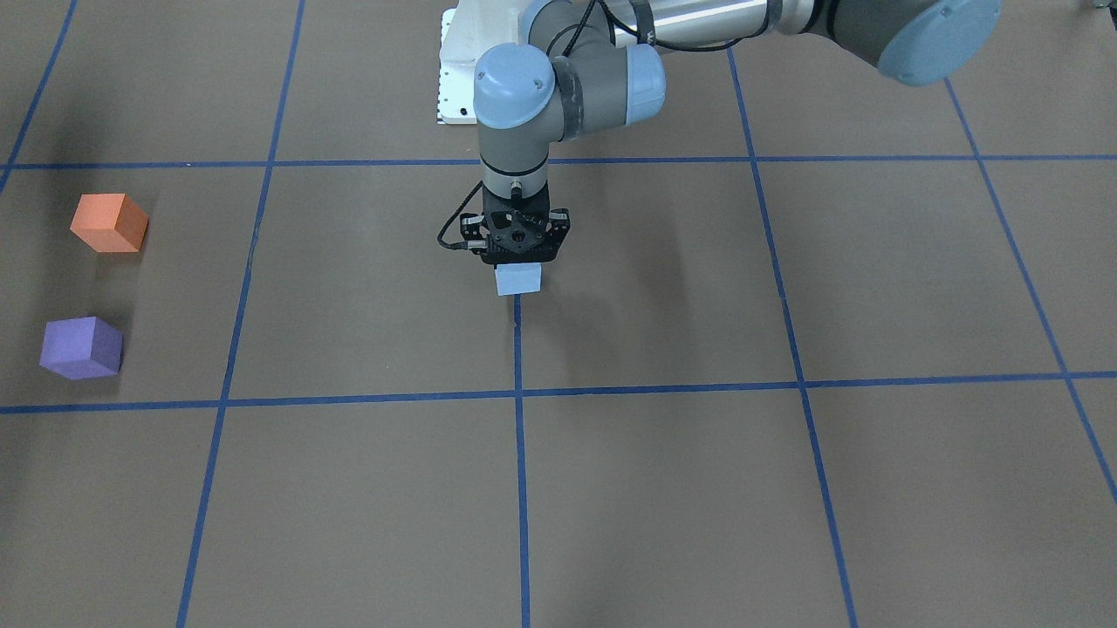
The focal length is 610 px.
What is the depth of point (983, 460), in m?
0.824
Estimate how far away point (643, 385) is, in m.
0.847
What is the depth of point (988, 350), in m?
0.894
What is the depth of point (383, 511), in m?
0.762
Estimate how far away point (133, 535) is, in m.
0.736
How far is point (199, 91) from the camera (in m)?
1.020
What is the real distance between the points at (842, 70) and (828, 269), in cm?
43.5
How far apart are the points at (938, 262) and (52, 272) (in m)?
1.334
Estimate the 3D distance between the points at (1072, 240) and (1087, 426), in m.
0.323
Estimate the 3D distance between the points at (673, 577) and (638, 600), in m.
0.052
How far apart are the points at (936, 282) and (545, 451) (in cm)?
66.2
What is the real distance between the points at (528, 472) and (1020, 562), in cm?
64.1
